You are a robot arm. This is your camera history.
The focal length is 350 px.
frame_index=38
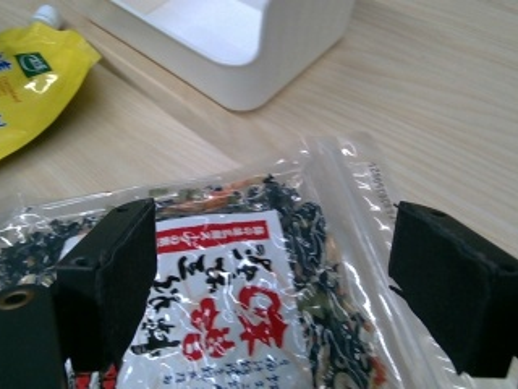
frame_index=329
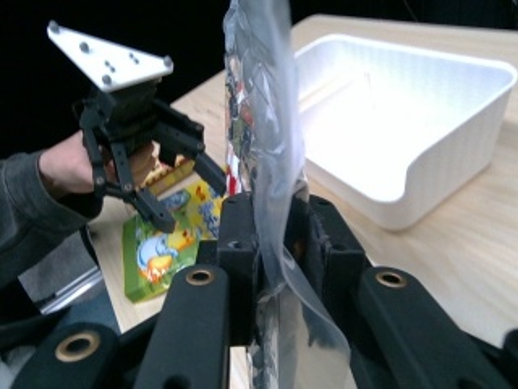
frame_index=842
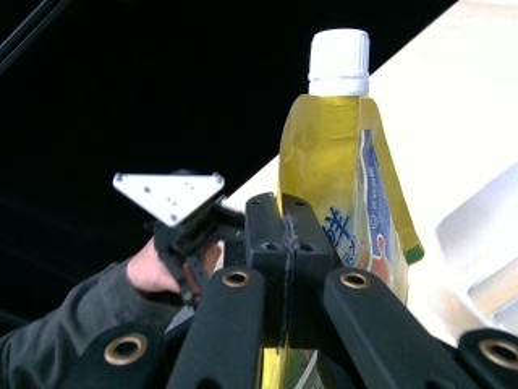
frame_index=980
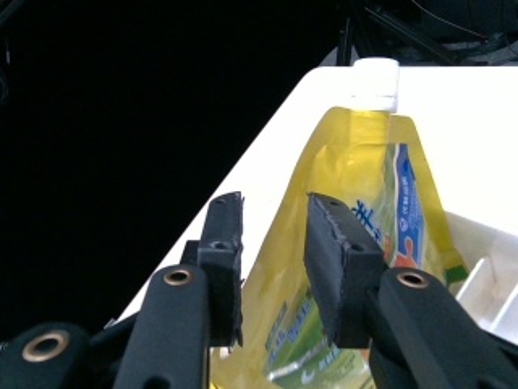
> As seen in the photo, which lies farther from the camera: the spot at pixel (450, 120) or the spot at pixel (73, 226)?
spot at pixel (73, 226)
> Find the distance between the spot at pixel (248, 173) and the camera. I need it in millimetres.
501
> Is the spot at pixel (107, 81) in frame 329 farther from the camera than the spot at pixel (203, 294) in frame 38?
Yep
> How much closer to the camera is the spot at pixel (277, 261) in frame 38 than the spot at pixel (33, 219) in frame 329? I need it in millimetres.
225
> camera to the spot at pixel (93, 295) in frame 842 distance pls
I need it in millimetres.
433
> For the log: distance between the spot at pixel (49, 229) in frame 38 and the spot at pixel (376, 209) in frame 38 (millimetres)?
188
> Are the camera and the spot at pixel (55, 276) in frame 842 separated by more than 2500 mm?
Nope
